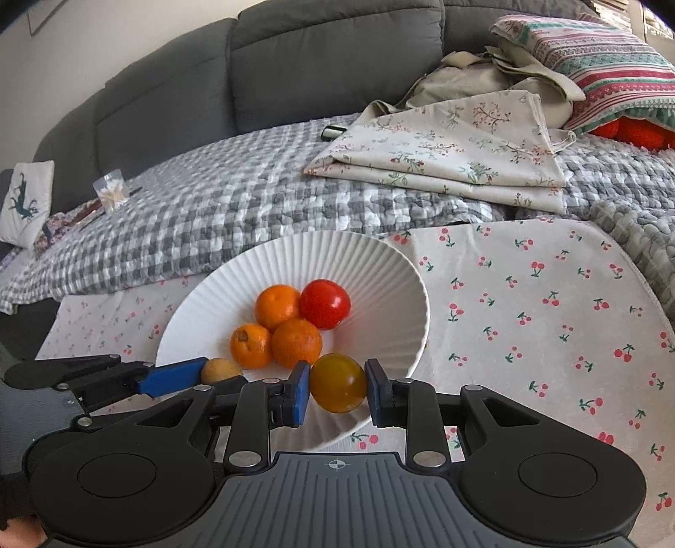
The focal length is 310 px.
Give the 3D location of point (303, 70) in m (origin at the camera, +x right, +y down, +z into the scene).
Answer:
(-0.087, -0.550, 0.641)

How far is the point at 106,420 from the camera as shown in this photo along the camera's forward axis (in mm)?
106

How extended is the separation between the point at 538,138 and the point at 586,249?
0.183m

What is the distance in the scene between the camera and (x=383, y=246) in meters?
0.260

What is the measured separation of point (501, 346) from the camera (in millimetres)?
206

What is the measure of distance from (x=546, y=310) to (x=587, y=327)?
1.50 inches

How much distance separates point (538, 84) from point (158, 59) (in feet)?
3.496

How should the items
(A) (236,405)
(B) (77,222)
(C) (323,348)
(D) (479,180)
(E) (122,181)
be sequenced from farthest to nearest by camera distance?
(B) (77,222) → (E) (122,181) → (D) (479,180) → (C) (323,348) → (A) (236,405)

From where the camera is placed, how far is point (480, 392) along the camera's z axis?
3.29 inches

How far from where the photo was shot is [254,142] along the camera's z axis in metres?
0.643

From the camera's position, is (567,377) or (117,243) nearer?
(567,377)

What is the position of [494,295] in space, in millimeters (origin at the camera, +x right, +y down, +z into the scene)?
(130, 4, 240)

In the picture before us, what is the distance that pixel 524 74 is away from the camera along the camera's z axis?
13.65 inches

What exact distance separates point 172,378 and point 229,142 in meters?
0.705

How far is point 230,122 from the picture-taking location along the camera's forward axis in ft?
2.538

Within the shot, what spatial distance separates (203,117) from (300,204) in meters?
0.659

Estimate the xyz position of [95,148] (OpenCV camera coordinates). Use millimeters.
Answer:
(-901, -530, 818)

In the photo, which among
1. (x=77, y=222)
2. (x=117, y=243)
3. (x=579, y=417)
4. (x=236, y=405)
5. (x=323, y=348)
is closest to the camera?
(x=236, y=405)

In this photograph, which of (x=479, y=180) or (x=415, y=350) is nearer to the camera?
(x=415, y=350)

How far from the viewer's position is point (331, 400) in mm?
124

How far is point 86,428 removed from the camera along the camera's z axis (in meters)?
0.095

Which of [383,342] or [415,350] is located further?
[383,342]

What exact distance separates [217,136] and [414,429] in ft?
3.029
